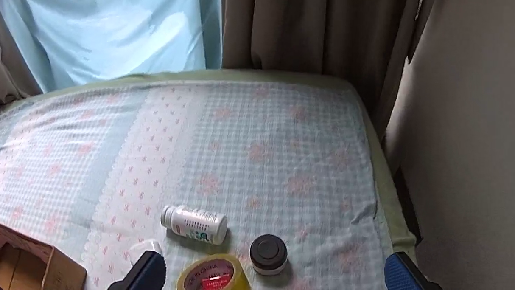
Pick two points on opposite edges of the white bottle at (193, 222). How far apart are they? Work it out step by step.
True size ~ 4.7 cm
Opposite edges: (190, 238), (197, 209)
Size in pixels = sqrt((197 - 190)**2 + (238 - 209)**2) = 30 px
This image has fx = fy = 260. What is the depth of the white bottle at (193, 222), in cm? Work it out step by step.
Depth = focal length * true size / size in pixels = 260 * 4.7 / 30 = 40.7 cm
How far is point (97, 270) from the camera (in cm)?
35.8
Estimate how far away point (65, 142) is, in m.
0.536
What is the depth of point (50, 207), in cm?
41.8
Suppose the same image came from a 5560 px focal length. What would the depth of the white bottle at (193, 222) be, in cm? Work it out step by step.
Depth = focal length * true size / size in pixels = 5560 * 4.7 / 30 = 871.1 cm
